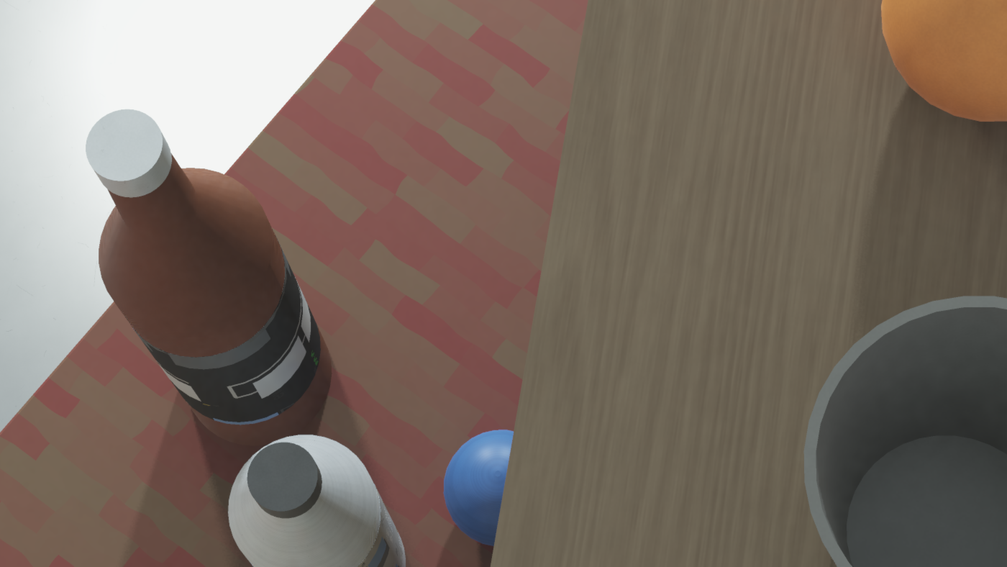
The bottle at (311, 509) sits 36.9 in from the camera.
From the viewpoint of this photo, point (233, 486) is 38.4 in away.
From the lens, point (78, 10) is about 74.7 in away.
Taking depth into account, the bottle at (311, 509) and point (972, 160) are 15.0 in apart.
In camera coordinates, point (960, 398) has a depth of 23.9 in.
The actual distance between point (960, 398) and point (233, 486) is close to 17.6 in.
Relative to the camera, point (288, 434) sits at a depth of 43.6 in.
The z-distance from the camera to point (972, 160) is 25.9 in.
